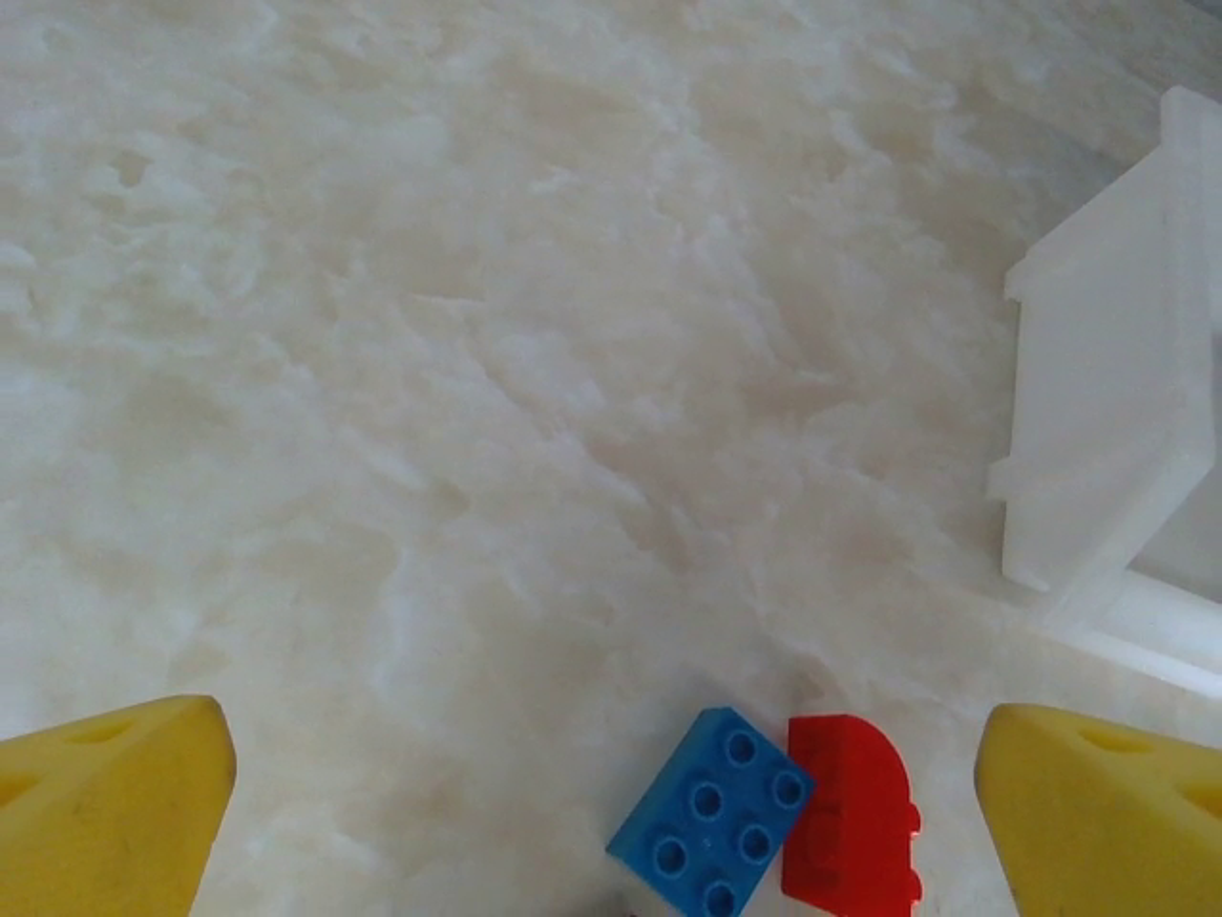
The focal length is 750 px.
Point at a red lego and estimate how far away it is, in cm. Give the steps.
Pixel: (854, 837)
Edge pixels: (802, 815), (919, 815)
Size in pixels = 919 − 802 = 117 px
Physical size ≈ 3.0 cm
Distance from the camera = focal length × physical size ÷ size in pixels = 750 × 3.0 ÷ 117 = 19.2 cm
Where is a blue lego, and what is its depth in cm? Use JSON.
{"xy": [711, 818], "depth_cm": 18.7}
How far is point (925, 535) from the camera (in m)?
0.257
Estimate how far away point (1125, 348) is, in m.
0.225
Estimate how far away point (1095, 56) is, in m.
0.378
